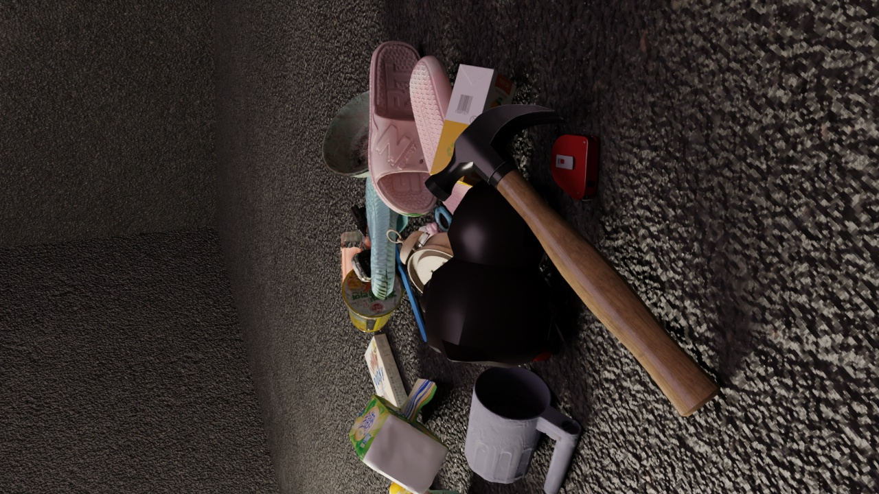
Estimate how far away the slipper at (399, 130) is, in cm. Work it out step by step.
Edge pixels: (388, 41), (407, 215)
True span parallel to the image plane ≈ 23.3 cm
Span in the image = √((407 - 388)² + (215 - 41)²) = 175 px
Focal length ≈ 630 px
Distance from the camera = focal length · true span / span in the image = 630 · 23.3 / 175 = 83.9 cm
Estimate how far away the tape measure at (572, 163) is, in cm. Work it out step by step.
Edge pixels: (576, 134), (576, 199)
True span parallel to the image plane ≈ 6.0 cm
Span in the image = 199 - 134 = 65 px
Distance from the camera = focal length · true span / span in the image = 630 · 6.0 / 65 = 58.2 cm
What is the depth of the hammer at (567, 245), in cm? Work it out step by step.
Edge pixels: (453, 154), (718, 390)
True span parallel to the image plane ≈ 30.0 cm
Span in the image = √((718 - 453)² + (390 - 154)²) = 355 px
Distance from the camera = focal length · true span / span in the image = 630 · 30.0 / 355 = 53.2 cm
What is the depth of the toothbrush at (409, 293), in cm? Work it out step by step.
Edge pixels: (395, 252), (427, 341)
True span parallel to the image plane ≈ 14.9 cm
Span in the image = √((427 - 395)² + (341 - 252)²) = 95 px
Distance from the camera = focal length · true span / span in the image = 630 · 14.9 / 95 = 98.8 cm
